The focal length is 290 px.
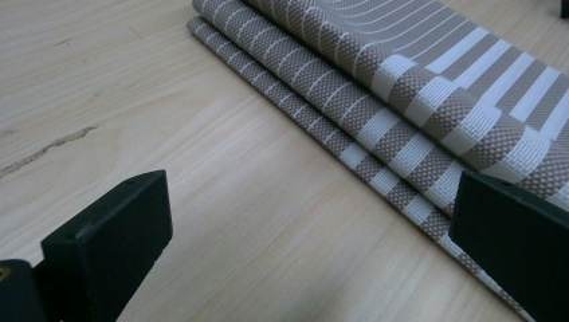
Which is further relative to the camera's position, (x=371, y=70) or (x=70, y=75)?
(x=70, y=75)

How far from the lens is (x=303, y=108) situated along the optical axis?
0.183 metres

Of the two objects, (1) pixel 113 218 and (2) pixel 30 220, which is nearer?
(1) pixel 113 218

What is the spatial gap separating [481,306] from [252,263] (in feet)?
0.382

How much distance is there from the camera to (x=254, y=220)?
154 millimetres

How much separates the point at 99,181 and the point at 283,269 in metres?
0.106

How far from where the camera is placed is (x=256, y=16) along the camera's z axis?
7.54 inches

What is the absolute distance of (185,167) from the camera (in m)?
0.164

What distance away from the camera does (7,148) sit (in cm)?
15.5

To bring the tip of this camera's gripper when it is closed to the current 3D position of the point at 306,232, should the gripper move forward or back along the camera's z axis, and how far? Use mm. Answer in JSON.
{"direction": "forward", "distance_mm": 41}

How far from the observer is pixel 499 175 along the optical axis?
13.1 cm

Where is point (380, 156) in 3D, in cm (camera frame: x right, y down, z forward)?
(5.3, -0.3, 16.0)

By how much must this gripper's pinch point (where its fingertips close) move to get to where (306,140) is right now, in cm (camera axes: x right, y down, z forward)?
(0.4, -2.1, 7.1)

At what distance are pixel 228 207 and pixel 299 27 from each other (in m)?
0.110

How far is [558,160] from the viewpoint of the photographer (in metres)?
0.123

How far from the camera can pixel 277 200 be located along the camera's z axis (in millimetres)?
161

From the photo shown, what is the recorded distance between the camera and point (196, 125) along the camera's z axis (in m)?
0.179

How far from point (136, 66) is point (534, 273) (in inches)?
8.84

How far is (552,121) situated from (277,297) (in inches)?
9.54

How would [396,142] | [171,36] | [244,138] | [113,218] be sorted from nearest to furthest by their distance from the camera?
[113,218], [396,142], [244,138], [171,36]

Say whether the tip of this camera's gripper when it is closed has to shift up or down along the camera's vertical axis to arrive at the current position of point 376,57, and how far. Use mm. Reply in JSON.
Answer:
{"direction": "up", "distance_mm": 60}

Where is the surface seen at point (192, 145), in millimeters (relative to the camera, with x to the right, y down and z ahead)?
(-54, -9, 172)

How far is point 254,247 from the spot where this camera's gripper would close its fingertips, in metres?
0.055

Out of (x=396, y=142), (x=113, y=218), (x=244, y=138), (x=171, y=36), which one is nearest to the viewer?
(x=113, y=218)

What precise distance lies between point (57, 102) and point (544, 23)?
0.448m

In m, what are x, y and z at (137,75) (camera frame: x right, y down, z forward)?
(-0.098, -0.057, 0.194)
